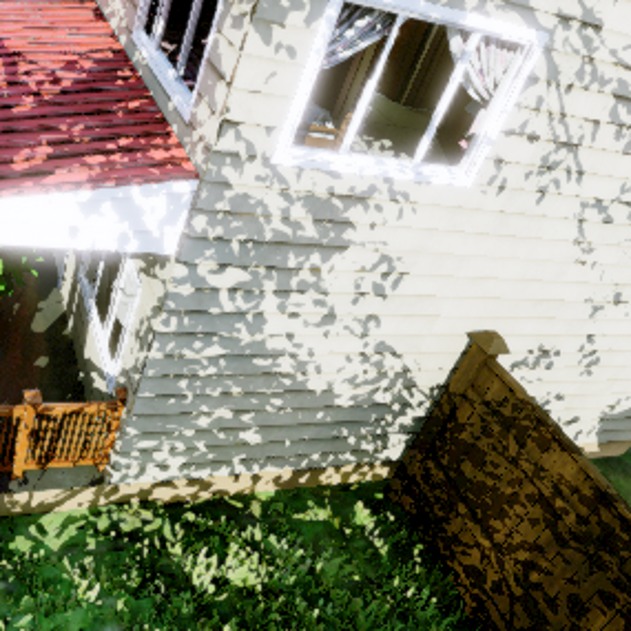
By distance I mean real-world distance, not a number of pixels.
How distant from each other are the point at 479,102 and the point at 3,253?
515 centimetres

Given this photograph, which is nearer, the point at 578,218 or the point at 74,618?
the point at 74,618

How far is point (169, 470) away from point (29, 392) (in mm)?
1798

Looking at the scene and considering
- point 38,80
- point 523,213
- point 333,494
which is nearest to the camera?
point 38,80

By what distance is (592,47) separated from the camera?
19.6ft

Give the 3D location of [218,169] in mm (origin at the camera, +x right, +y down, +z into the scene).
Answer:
(-745, -1105, 5172)

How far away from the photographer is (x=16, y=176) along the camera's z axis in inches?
187

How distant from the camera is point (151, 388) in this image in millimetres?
6396

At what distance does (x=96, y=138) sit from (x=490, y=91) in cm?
327

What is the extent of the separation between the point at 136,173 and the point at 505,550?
5.22 meters

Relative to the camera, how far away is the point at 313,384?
734 cm

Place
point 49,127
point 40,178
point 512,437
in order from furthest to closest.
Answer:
point 512,437 > point 49,127 > point 40,178

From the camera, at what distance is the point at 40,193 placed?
4.67m

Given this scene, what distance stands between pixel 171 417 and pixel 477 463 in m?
3.26

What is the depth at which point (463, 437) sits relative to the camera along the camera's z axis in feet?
26.3

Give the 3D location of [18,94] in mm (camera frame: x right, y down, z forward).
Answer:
(-2591, -1933, 5734)

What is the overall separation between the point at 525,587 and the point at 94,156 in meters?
5.68

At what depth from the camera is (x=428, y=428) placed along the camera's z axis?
27.4 feet

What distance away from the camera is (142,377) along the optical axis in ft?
20.6

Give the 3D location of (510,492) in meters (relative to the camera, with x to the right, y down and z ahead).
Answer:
(1.85, 1.70, 7.50)

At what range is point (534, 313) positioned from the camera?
8.14 m

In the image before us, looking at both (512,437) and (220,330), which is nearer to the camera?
(220,330)

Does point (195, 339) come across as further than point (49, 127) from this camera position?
Yes
